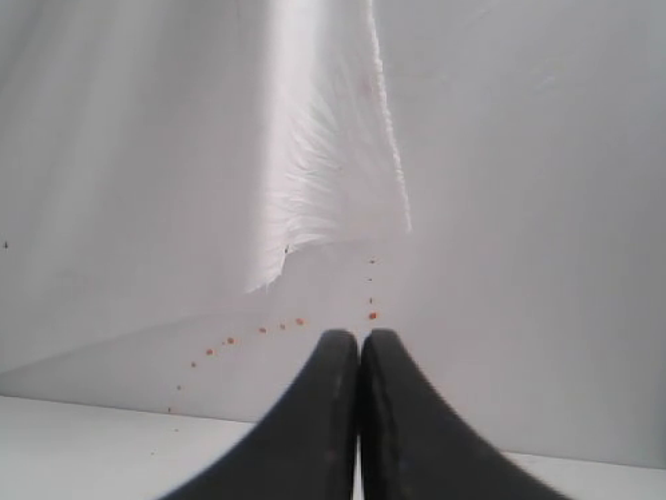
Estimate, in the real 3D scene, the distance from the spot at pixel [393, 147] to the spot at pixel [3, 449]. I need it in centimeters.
~49.2 cm
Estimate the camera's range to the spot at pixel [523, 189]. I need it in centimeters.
~65.1 cm
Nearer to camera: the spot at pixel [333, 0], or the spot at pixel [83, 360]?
The spot at pixel [333, 0]
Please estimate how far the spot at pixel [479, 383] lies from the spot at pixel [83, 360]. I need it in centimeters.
~44.4 cm
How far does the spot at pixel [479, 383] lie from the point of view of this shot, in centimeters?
~71.5 cm
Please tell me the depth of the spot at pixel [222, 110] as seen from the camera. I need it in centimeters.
~66.1 cm
